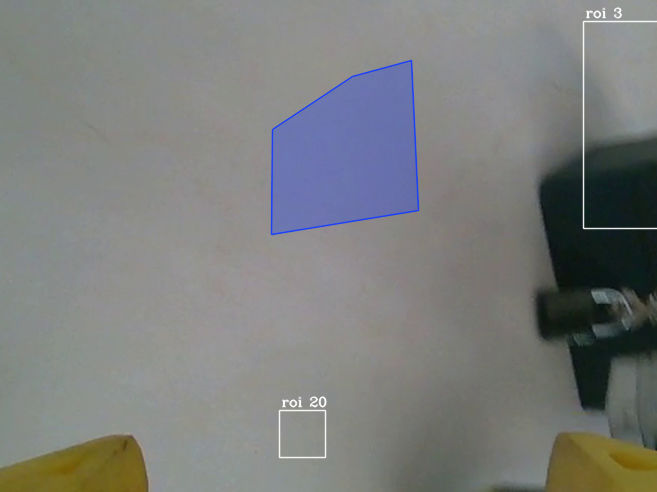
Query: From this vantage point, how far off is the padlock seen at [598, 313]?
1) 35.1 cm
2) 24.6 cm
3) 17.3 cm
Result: 1
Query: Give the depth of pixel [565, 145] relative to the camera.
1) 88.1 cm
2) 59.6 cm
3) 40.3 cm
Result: 3
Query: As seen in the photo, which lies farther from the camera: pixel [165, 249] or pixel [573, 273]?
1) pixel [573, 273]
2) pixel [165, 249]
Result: 1
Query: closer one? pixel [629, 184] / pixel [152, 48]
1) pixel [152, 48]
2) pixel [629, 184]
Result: 1
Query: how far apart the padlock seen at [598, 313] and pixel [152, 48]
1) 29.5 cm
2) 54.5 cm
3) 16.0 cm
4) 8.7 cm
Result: 1
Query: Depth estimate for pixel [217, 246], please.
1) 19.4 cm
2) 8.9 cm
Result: 1
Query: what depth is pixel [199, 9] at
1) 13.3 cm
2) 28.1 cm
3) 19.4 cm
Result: 3
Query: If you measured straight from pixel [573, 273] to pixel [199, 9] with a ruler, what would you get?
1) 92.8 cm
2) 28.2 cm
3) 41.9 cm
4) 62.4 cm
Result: 2
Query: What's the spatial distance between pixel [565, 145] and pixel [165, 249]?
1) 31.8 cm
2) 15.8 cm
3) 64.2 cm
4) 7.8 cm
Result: 1
